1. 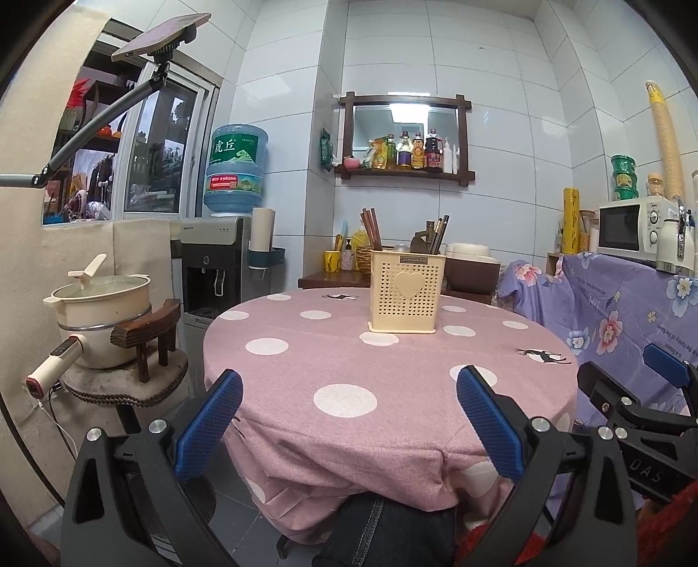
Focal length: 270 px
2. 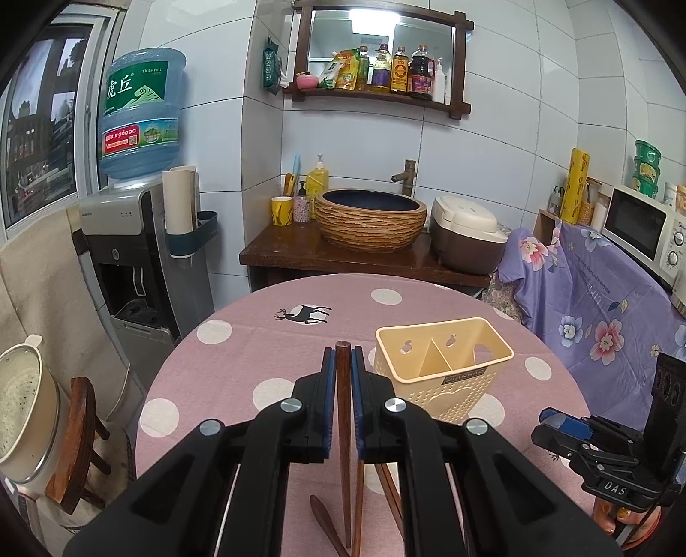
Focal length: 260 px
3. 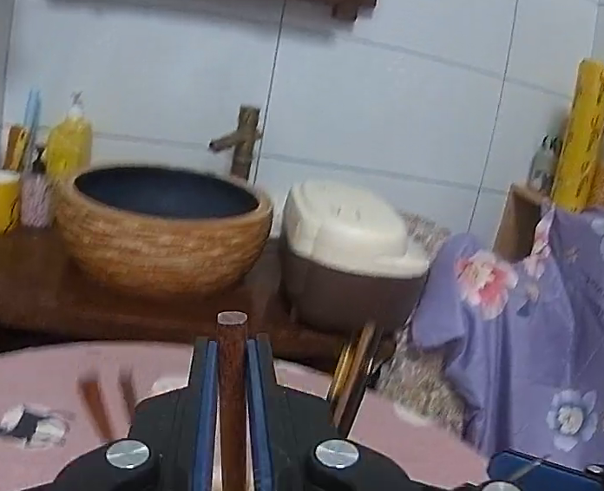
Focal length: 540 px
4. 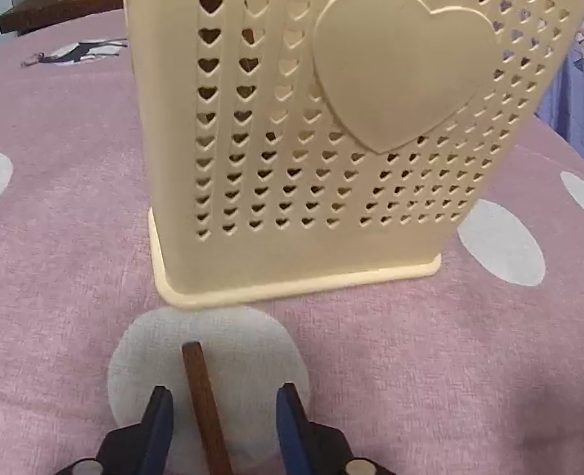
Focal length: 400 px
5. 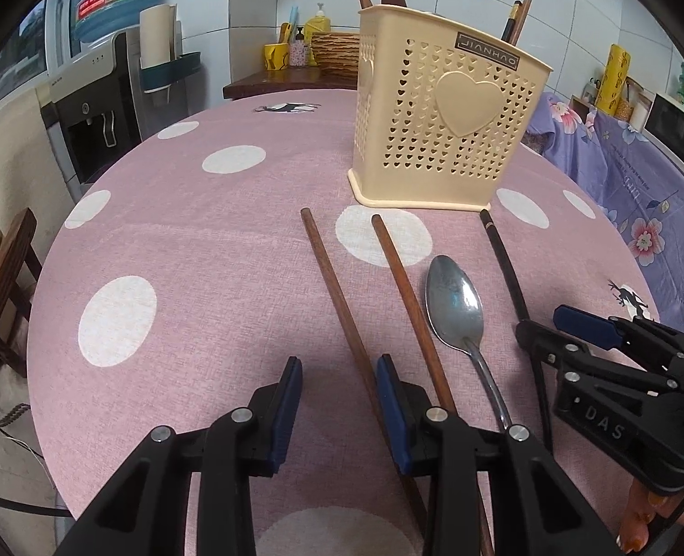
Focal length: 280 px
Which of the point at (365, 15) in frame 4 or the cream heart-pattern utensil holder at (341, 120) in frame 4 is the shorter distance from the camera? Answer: the point at (365, 15) in frame 4
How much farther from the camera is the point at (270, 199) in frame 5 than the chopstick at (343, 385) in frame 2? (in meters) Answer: 0.098m
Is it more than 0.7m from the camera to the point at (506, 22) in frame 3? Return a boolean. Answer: true
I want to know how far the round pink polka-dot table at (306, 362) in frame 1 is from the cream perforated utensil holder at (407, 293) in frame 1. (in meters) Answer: 0.231m
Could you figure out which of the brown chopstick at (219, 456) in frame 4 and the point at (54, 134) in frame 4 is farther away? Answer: the point at (54, 134) in frame 4
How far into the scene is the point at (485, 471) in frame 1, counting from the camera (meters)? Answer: 0.191m
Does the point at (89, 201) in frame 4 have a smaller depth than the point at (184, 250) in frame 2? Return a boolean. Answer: true
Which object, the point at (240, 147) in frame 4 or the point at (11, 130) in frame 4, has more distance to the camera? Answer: the point at (11, 130) in frame 4
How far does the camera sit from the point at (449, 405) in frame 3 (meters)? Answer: 0.884m
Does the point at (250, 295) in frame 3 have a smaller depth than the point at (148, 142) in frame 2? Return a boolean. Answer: false
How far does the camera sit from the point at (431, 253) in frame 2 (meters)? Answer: 0.844m
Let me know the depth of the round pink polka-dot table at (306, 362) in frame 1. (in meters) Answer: 0.365m
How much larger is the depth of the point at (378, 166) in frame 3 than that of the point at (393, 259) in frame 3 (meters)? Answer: 0.472m
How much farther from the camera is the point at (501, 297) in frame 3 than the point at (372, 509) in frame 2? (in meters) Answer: 0.667m
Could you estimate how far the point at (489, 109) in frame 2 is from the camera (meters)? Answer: 0.824m
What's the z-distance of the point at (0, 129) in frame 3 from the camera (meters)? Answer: 1.006m
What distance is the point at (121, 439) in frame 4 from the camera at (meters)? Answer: 0.078m
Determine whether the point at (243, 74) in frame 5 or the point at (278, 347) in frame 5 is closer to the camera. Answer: the point at (278, 347) in frame 5
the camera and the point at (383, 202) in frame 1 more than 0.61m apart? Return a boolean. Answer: true
